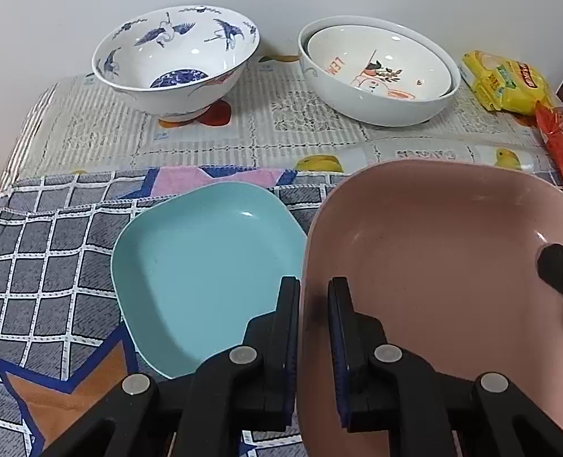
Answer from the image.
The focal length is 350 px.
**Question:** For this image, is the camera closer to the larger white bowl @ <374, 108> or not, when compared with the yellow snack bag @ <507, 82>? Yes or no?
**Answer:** Yes.

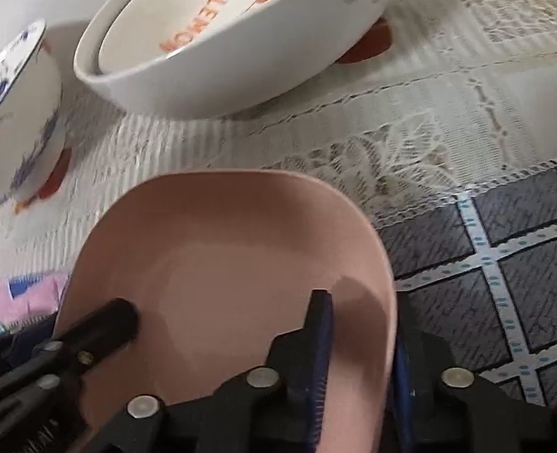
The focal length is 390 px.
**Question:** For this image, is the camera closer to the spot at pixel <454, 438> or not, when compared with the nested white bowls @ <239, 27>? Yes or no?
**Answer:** Yes.

